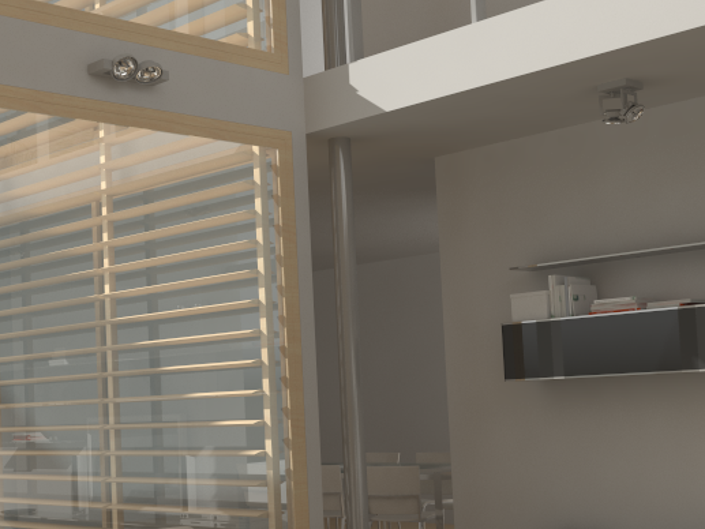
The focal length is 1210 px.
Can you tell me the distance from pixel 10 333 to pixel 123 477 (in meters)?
0.84

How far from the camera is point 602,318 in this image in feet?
19.7

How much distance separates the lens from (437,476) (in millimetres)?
8412

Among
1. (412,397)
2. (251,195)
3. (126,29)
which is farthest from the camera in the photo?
(412,397)

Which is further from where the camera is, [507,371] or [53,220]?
[507,371]

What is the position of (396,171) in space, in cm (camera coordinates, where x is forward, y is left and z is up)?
(760, -27, 58)

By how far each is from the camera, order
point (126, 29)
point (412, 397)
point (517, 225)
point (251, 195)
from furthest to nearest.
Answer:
point (412, 397) → point (517, 225) → point (251, 195) → point (126, 29)

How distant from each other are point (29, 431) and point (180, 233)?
48.1 inches

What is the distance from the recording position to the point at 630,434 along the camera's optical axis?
6.20 meters

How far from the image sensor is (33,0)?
17.4 feet

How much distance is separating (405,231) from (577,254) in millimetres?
4017

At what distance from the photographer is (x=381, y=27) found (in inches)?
298

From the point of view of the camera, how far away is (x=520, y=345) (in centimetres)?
635

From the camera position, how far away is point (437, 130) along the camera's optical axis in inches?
255

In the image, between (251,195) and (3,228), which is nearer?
(3,228)

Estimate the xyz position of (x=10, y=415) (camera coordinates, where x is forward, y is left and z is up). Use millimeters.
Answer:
(4982, 1424, -627)

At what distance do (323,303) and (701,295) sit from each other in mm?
7576

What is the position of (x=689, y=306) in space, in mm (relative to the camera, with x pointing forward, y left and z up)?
(5681, -1573, -196)

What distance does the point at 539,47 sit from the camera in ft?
17.6

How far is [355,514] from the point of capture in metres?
6.30

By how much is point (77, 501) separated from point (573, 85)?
293cm

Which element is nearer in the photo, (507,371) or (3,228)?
(3,228)

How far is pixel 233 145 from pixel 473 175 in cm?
161
